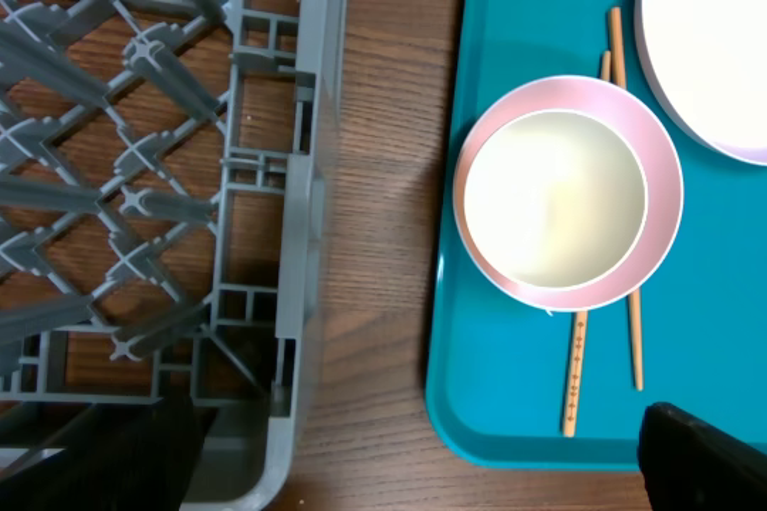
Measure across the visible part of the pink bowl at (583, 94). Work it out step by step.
Real size ≈ 11.6 cm
Edge pixels: (568, 75), (568, 310)
Size in the image = 310 − 75 = 235 px
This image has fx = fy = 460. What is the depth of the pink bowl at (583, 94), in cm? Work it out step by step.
Depth = focal length × real size ÷ size in the image = 460 × 11.6 ÷ 235 = 22.7 cm
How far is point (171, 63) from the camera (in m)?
0.17
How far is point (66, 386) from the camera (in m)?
0.24
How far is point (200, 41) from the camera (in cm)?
24.6
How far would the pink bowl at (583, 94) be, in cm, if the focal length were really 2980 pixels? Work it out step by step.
Depth = focal length × real size ÷ size in the image = 2980 × 11.6 ÷ 235 = 147.1 cm
